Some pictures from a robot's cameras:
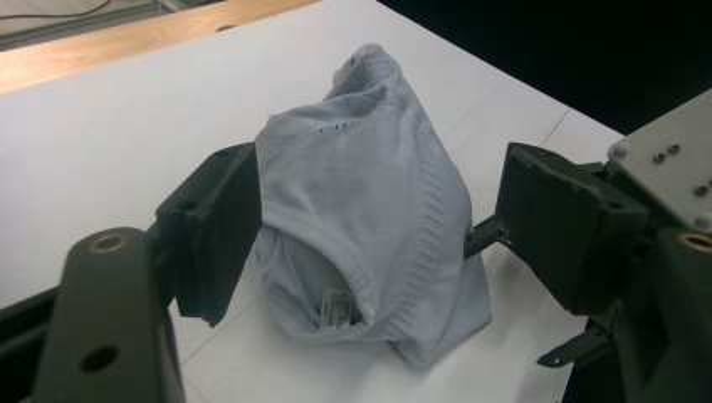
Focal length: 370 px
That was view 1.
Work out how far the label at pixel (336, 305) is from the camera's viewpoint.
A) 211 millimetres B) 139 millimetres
A
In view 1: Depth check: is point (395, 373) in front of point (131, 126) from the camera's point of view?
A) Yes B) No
A
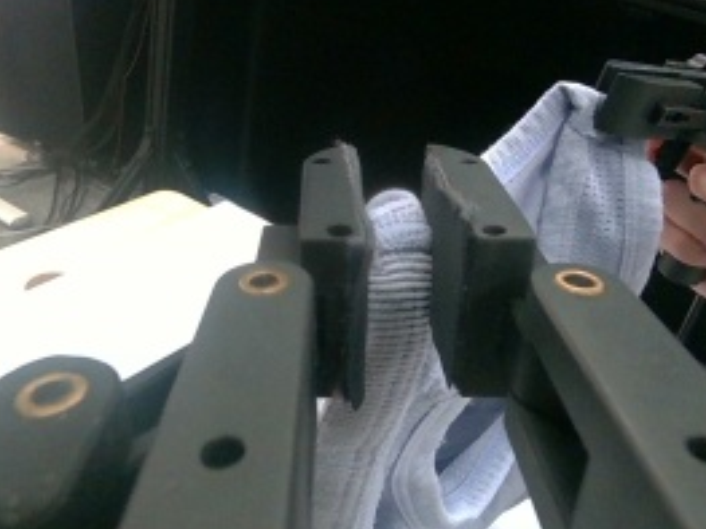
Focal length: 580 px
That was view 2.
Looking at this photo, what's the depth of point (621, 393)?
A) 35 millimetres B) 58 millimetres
B
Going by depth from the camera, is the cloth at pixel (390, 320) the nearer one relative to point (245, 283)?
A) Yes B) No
B
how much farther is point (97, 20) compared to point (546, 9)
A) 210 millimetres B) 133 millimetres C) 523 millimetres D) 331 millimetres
C
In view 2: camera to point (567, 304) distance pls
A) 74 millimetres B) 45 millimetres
A
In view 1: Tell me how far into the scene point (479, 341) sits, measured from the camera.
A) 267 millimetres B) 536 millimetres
A
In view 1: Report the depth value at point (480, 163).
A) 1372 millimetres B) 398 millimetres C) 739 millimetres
B
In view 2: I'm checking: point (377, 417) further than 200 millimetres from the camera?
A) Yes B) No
B
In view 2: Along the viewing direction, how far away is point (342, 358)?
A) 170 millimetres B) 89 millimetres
B
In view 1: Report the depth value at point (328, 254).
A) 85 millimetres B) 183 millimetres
B
